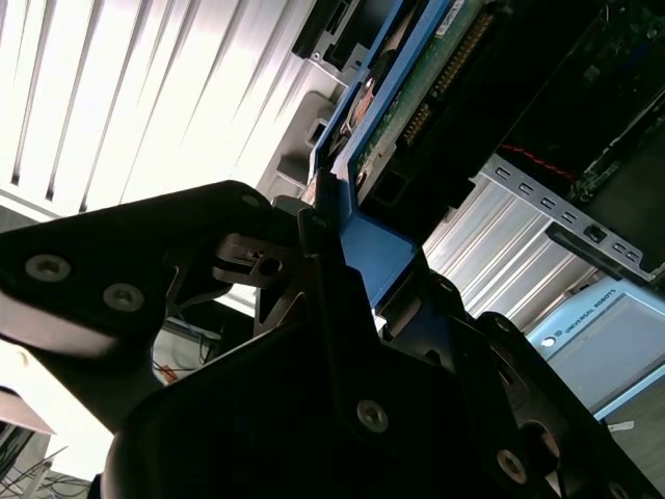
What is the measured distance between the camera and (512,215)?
490 mm

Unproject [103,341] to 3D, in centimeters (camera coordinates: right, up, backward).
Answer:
(-3.6, -1.5, -6.4)

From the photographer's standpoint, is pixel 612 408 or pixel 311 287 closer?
pixel 311 287

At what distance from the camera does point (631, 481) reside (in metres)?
0.085

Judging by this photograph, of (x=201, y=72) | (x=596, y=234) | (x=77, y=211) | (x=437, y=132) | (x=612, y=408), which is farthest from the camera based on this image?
(x=612, y=408)

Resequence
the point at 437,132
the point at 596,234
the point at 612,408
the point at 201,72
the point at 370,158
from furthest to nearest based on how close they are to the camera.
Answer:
the point at 612,408 > the point at 201,72 > the point at 596,234 > the point at 370,158 > the point at 437,132

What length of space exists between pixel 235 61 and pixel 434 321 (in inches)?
15.08

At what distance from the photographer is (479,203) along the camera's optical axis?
483 millimetres

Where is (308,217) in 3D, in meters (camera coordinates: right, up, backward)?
(-0.006, 0.008, -0.115)

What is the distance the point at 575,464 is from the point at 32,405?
108mm

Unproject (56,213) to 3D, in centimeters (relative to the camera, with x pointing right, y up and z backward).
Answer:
(-33.5, 4.1, -49.6)

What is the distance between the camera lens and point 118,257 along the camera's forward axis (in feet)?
0.247

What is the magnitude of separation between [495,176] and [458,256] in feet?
0.806

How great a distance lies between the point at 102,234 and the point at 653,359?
2.335 feet

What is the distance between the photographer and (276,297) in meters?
0.112

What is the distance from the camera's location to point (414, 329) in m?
0.117

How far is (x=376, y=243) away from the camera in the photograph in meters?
0.127

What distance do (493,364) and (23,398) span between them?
9.3cm

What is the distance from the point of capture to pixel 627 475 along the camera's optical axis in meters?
0.085

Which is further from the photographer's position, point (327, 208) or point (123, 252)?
point (327, 208)

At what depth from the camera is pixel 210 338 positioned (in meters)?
1.380
